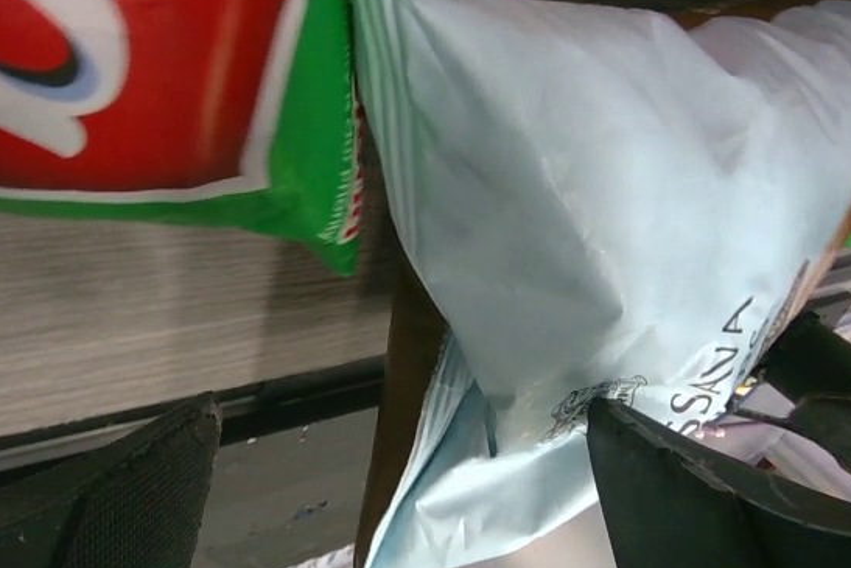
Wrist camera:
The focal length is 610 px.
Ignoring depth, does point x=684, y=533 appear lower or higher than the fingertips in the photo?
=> lower
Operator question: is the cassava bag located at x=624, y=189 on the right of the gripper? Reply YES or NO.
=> YES
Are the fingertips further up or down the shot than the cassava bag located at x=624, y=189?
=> down
